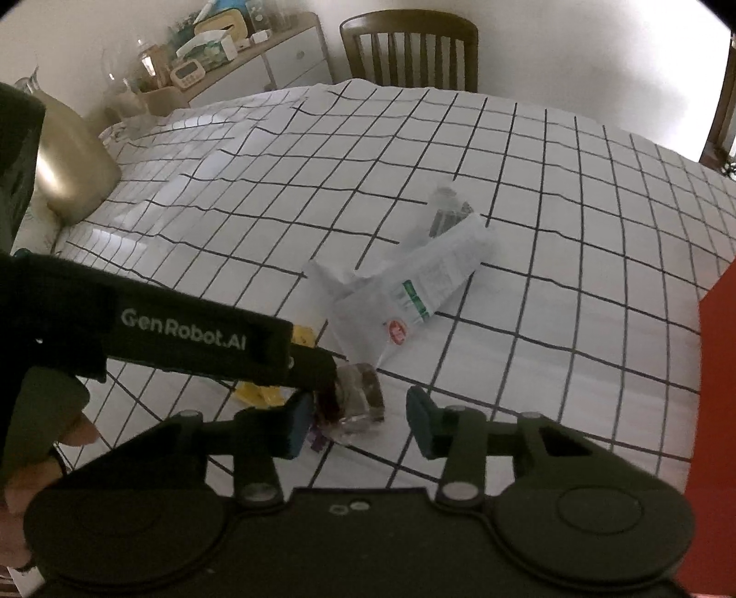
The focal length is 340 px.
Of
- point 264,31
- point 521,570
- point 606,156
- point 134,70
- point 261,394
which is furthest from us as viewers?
point 264,31

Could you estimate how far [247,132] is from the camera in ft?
1.280

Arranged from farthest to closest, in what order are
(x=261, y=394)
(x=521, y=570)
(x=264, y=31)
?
1. (x=264, y=31)
2. (x=261, y=394)
3. (x=521, y=570)

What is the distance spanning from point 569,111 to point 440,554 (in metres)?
1.167

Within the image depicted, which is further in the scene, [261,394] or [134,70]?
[134,70]

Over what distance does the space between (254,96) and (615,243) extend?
0.573 meters

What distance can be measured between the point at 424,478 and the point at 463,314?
4.08 inches

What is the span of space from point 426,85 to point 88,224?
0.971 metres

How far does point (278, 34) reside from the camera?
2.470 feet

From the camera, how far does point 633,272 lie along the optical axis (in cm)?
20.0

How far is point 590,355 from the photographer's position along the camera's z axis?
0.587 feet

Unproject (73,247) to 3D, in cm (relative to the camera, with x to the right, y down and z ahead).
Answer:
(-43.9, -10.1, 37.8)

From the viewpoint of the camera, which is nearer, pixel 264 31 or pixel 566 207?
pixel 566 207

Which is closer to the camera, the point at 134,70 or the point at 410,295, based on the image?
the point at 410,295

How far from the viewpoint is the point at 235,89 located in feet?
2.166

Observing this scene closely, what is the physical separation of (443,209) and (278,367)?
0.165m

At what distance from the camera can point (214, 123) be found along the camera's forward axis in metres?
0.461

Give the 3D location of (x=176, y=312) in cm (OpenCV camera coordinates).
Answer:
(-4.7, 0.0, 7.8)

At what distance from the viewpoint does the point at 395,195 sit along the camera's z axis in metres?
0.281

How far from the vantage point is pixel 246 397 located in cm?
20.1

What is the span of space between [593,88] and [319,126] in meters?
0.897

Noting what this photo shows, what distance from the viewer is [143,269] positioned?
0.988 ft

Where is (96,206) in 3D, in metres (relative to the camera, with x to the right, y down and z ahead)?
(-0.438, -0.177, 0.421)
